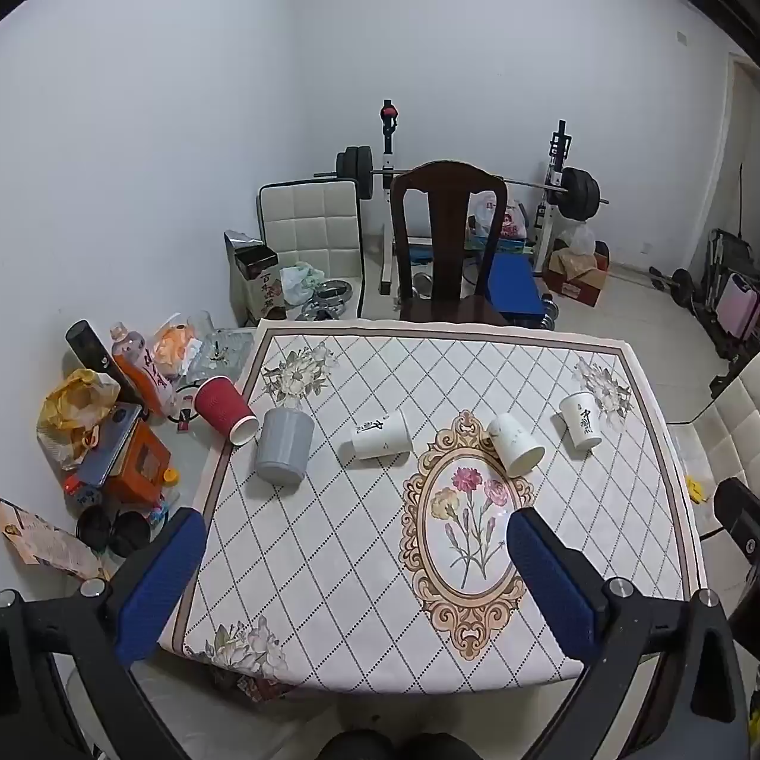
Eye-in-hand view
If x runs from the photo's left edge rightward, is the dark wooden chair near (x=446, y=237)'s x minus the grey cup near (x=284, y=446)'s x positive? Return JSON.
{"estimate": "yes"}
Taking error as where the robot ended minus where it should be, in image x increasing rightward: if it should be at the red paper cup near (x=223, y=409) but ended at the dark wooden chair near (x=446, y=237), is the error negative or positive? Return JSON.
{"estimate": "positive"}
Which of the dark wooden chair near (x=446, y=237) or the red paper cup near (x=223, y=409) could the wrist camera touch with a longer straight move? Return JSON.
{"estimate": "the dark wooden chair"}
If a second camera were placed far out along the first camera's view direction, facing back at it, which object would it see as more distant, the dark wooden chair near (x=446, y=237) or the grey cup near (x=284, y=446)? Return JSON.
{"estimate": "the grey cup"}
